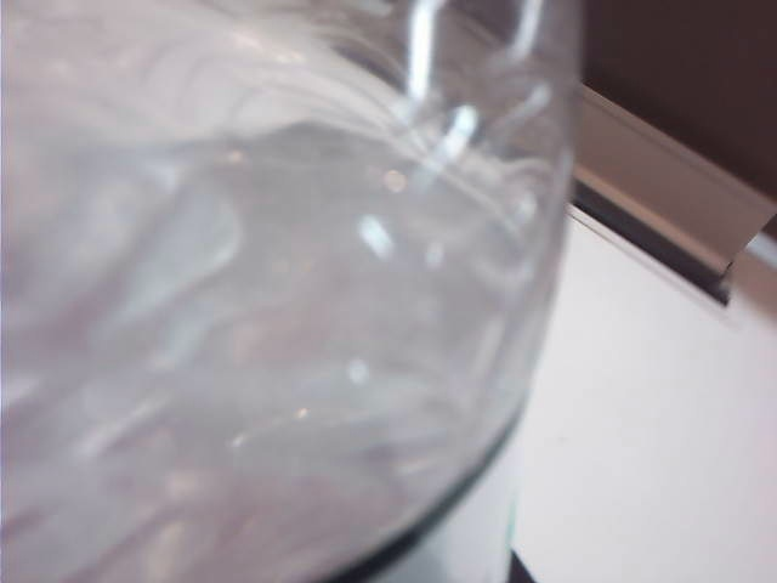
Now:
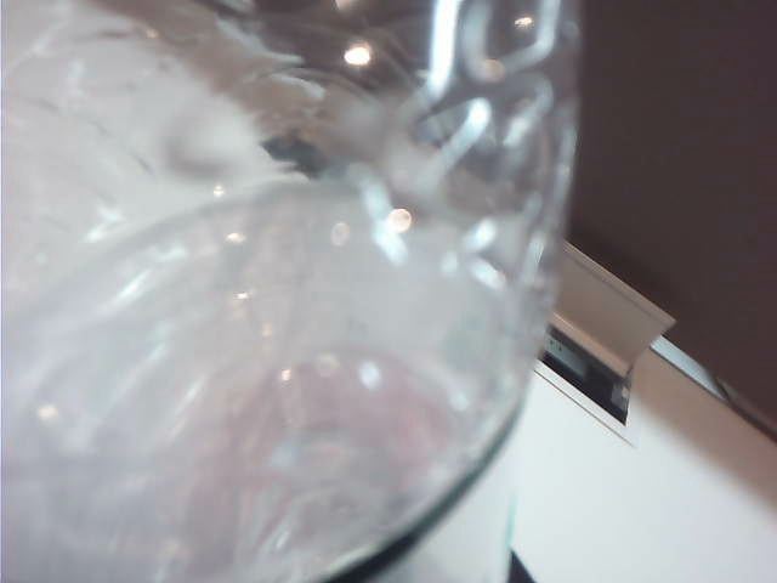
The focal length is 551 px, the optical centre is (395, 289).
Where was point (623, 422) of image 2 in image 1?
[725, 303]
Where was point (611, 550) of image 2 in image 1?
[721, 409]
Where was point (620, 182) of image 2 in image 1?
[716, 55]
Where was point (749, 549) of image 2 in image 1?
out of view
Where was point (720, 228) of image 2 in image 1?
out of view
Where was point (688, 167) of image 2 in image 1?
out of view
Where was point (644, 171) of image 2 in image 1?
[742, 39]
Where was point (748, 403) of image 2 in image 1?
out of view
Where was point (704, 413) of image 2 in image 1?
out of view
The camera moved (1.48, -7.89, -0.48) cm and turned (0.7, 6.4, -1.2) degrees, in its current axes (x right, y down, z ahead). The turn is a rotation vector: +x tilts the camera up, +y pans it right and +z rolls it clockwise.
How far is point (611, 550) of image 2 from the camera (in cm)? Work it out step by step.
In image 1: (721, 409)
Lens distortion: small
With the camera's turn undone = (721, 409) rotated by (-0.7, -6.4, 1.2) degrees = (641, 415)
Disparity in y = 415 − 550 = -135 px
Pixels from centre = 415 − 289 = 126 px
Depth = (focal length × move down − pixels from centre × move ahead) / disparity = (551 × (-7.89) − 126 × (-0.48)) / (-135) = (-4347.39 − (-60.48)) / (-135) = -4286.91 / (-135) = 31.8 cm
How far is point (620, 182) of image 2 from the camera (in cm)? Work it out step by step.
In image 1: (716, 55)
Lens distortion: small
With the camera's turn undone = (716, 55) rotated by (-0.7, -6.4, 1.2) degrees = (641, 81)
Disparity in y = 81 − 182 = -101 px
Pixels from centre = 81 − 289 = -208 px
Depth = (focal length × move down − pixels from centre × move ahead) / disparity = (551 × (-7.89) − (-208) × (-0.48)) / (-101) = (-4347.39 − 99.84) / (-101) = -4447.23 / (-101) = 44.0 cm
